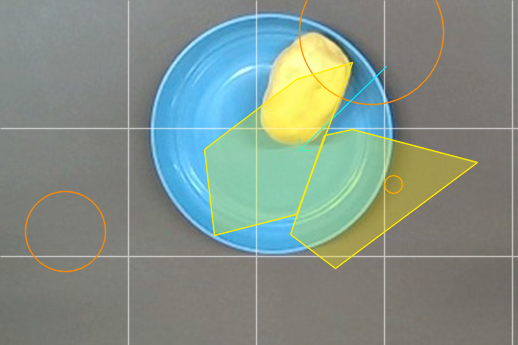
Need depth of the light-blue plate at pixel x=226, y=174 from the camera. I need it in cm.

56.7

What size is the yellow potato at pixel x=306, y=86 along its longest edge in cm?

9.0

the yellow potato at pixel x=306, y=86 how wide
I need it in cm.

6.0

